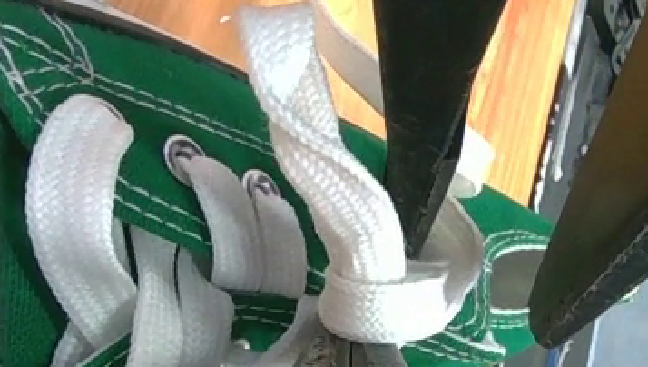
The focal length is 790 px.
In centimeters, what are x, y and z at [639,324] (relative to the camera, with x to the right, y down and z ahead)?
(23.1, 10.3, 55.7)

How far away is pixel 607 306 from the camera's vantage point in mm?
136

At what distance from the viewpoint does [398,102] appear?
11.1 centimetres

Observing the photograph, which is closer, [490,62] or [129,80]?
[129,80]

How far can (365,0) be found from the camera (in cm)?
25.8

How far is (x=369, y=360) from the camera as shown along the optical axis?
0.12 m

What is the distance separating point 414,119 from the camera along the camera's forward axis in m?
0.11

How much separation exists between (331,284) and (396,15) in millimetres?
43

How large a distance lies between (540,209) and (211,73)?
271 mm

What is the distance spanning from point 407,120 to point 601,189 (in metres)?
0.05

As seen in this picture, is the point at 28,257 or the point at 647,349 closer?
the point at 28,257

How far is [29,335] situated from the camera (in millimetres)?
111

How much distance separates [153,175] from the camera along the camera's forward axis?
0.13 metres

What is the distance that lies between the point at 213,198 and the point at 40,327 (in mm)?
34

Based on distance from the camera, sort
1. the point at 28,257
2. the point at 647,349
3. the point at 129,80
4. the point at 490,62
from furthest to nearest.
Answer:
the point at 647,349
the point at 490,62
the point at 129,80
the point at 28,257

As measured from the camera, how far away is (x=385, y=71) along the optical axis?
10.7 cm

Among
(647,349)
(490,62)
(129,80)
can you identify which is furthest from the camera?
(647,349)

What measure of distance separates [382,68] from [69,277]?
0.05 metres

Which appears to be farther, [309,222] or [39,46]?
[309,222]

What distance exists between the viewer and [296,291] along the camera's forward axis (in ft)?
0.48

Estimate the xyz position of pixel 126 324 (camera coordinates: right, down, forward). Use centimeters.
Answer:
(-3.0, 2.1, 11.8)

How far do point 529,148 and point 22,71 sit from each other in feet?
0.98

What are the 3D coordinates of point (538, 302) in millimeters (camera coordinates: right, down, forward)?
(42, 23, 151)
